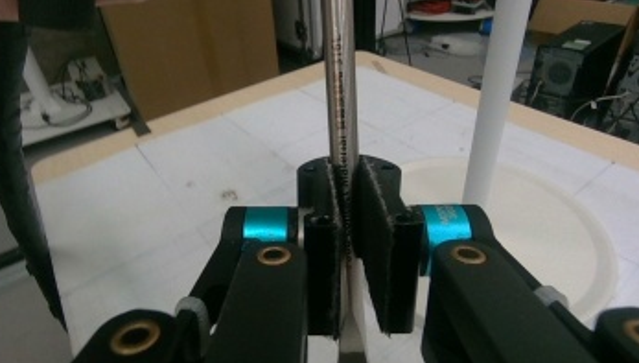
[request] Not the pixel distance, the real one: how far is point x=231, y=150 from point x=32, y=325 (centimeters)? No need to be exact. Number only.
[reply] 100
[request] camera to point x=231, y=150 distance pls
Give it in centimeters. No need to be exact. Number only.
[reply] 49
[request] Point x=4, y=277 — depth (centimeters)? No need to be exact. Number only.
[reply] 122
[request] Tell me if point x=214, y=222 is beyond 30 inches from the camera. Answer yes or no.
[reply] no
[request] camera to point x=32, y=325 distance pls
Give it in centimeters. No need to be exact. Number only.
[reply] 107
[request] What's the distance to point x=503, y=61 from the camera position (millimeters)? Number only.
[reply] 250
